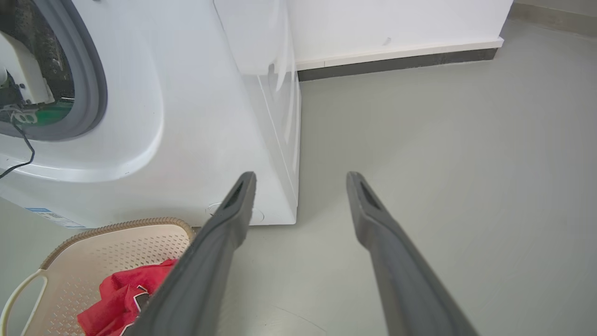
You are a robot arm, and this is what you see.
Q: checking depth order, the dark skirting strip at pixel <396, 60> or pixel <276, 53> nearer the camera?
A: pixel <276, 53>
Q: If you stretched a string from pixel <276, 53> straight to the washing machine at pixel <200, 117>, how long would it be, in inches?
A: 9.1
Q: How far back from the lens is the cream basket at pixel <103, 242>, in inches?
A: 17.0
